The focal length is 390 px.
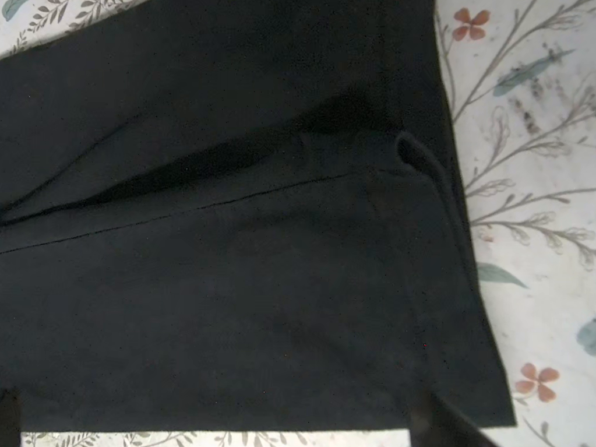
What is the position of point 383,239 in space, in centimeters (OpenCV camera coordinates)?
(3.3, 0.5, 17.5)

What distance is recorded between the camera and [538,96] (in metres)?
0.18

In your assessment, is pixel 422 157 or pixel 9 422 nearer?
pixel 9 422

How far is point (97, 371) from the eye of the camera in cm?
21.2

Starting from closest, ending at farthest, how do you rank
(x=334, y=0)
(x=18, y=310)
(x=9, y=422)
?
(x=9, y=422) → (x=334, y=0) → (x=18, y=310)

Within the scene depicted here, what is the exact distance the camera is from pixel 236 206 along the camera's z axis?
0.592 feet

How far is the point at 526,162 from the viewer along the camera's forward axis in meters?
0.18

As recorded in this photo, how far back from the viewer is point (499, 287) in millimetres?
187

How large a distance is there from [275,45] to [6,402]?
0.16 meters

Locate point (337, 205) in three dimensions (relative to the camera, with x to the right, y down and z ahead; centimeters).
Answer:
(1.4, -0.8, 17.5)

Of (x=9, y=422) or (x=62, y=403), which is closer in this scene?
(x=9, y=422)

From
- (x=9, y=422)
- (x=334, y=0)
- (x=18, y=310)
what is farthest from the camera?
(x=18, y=310)

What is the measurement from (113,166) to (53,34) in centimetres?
9.6

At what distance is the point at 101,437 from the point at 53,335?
0.06 m

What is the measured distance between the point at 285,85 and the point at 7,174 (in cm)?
17.3

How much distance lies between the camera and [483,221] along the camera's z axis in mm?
185

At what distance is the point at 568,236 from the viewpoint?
0.18m

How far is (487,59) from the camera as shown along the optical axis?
178mm

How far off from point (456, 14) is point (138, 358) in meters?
0.22

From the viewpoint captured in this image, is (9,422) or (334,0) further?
(334,0)

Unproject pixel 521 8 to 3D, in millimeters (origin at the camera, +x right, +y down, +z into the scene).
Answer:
(88, -83, 175)

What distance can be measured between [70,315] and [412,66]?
0.694 feet

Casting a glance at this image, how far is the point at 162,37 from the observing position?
182 millimetres
